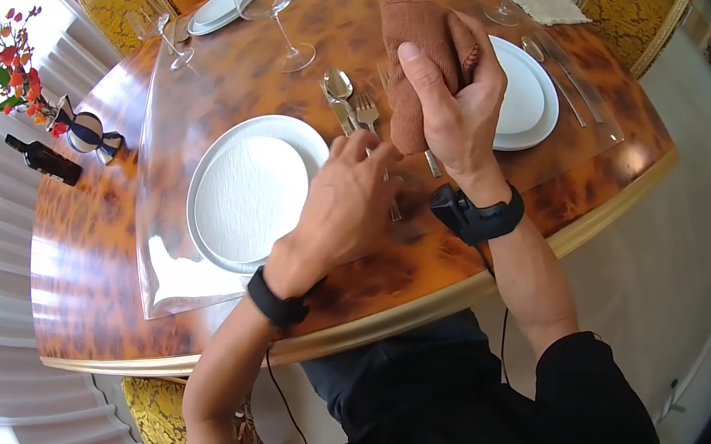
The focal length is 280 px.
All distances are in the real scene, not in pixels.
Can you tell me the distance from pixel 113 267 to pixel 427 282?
57.8 centimetres

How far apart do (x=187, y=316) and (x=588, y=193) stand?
0.625 m

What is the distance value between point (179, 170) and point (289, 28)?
1.192 feet

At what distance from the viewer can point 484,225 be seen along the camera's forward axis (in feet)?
0.768

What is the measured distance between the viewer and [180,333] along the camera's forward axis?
13.67 inches

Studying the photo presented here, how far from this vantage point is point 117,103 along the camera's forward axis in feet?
5.609

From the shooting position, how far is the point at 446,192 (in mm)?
266

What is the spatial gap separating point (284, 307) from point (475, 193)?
0.629ft

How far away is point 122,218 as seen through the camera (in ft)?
1.371

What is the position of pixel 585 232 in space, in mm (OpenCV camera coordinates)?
(332, 20, 297)

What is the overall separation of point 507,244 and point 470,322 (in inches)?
13.62

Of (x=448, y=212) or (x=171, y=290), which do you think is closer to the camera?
(x=448, y=212)

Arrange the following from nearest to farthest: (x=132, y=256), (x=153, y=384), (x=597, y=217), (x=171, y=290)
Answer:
(x=597, y=217), (x=171, y=290), (x=132, y=256), (x=153, y=384)

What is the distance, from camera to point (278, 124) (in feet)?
1.236

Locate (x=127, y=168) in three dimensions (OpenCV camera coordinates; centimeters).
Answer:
(-50.5, -11.3, 45.2)

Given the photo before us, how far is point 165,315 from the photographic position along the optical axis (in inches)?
13.93

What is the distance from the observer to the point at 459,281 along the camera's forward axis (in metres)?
0.312

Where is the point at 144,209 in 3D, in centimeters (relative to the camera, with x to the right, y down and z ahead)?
(-39.4, -1.9, 41.0)

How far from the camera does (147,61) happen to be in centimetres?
57.6

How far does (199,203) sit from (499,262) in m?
0.396

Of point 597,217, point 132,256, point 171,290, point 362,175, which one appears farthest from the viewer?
point 132,256

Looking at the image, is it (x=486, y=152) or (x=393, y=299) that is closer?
(x=486, y=152)
